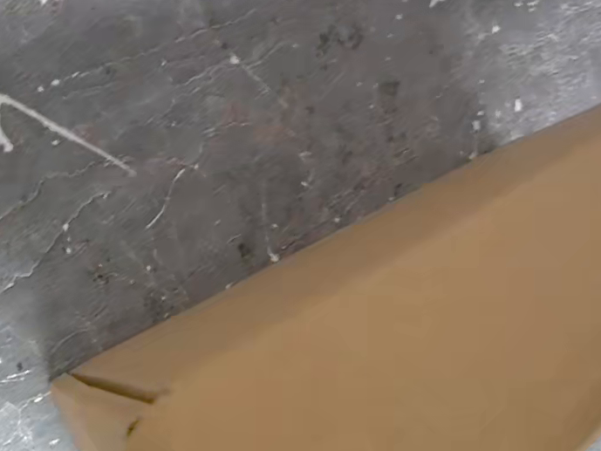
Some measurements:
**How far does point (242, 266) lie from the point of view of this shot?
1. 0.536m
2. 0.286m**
2. 0.286m

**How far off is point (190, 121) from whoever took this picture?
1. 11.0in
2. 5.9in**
1. 11.0in

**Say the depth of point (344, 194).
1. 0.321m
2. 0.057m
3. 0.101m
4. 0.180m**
1. 0.321m

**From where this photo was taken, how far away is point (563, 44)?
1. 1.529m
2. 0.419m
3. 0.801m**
2. 0.419m

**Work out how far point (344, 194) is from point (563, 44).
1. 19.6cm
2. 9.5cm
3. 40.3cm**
1. 19.6cm

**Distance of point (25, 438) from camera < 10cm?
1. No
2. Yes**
1. No

